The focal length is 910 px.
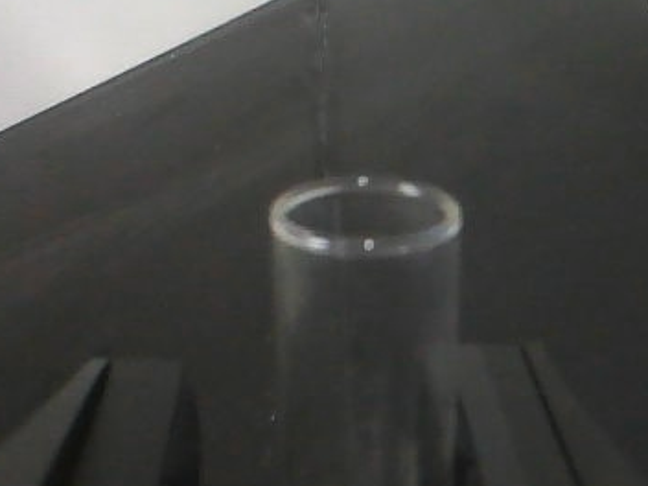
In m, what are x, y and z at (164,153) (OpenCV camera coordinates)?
(-0.092, -0.051, 0.519)

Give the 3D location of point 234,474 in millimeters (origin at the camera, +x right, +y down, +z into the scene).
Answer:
(-30, 77, 311)

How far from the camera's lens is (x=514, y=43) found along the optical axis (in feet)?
1.383

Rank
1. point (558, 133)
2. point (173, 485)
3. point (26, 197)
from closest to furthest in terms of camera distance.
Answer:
point (173, 485) < point (558, 133) < point (26, 197)

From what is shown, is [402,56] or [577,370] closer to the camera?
[577,370]

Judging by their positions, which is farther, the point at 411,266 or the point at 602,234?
the point at 602,234

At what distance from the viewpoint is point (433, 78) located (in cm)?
43.5

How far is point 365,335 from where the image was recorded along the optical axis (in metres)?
0.105

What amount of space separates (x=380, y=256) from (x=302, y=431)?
2.4cm

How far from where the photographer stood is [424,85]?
434 mm

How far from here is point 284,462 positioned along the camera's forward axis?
301mm

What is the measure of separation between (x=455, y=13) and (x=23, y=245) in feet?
0.904

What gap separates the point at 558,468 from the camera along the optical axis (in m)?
0.088

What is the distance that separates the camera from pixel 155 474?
8.7 centimetres

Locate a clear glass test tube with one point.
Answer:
[361, 330]

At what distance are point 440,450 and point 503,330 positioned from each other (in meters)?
0.204

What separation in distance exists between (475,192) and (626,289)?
0.086 m

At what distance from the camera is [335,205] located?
4.39 inches
